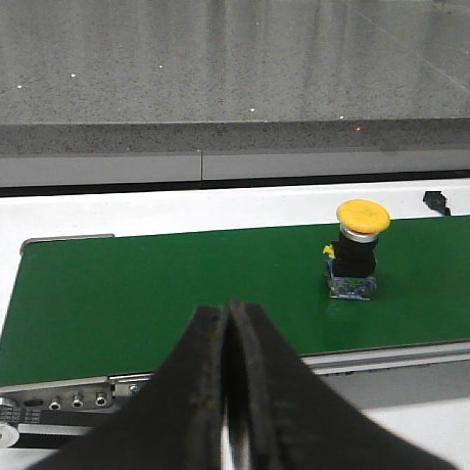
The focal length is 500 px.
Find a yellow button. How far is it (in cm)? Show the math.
Position in the image: (361, 215)
Edge pixels: (337, 216), (389, 216)
Size in pixels = 389 − 337 = 52 px
Real size ≈ 3.7 cm
Distance from the camera = focal length × real size / size in pixels = 500 × 3.7 / 52 = 35.6 cm
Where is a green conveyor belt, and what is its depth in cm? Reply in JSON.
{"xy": [102, 307], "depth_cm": 38.0}
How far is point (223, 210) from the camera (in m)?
0.609
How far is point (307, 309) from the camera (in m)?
0.386
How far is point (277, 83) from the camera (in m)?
0.693
